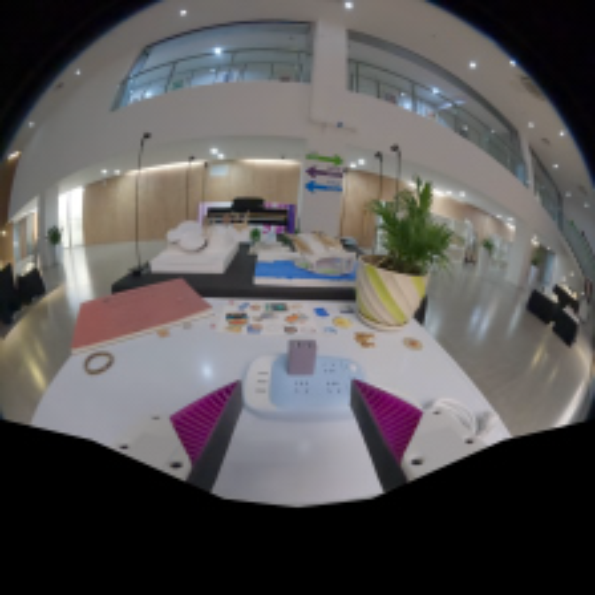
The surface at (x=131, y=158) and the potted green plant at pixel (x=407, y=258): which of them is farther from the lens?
The surface at (x=131, y=158).

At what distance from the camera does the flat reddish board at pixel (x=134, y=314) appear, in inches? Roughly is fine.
Roughly 18 inches.

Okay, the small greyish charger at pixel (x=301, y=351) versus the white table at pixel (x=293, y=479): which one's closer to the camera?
The white table.

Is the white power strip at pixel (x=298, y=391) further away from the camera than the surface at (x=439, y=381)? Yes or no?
No.

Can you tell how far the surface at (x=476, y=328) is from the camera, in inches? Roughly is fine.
Roughly 89 inches.

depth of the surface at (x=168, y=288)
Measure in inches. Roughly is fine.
Roughly 24 inches.

